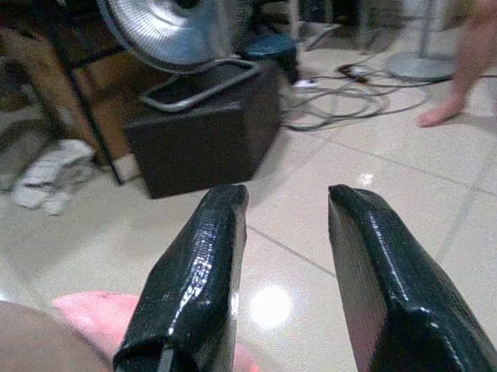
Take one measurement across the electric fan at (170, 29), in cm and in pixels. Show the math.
Real size ≈ 39.6 cm
Endpoints: (116, 37), (249, 18)
Size in pixels = √((249 - 116)² + (37 - 18)²) = 134 px
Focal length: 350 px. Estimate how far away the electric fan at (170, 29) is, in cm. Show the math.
Depth = focal length × real size / size in pixels = 350 × 39.6 / 134 = 103.4 cm
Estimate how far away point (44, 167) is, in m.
1.19
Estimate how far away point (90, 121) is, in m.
1.07
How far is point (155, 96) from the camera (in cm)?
105.4
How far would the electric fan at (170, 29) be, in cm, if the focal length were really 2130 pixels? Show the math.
Depth = focal length × real size / size in pixels = 2130 × 39.6 / 134 = 629.5 cm
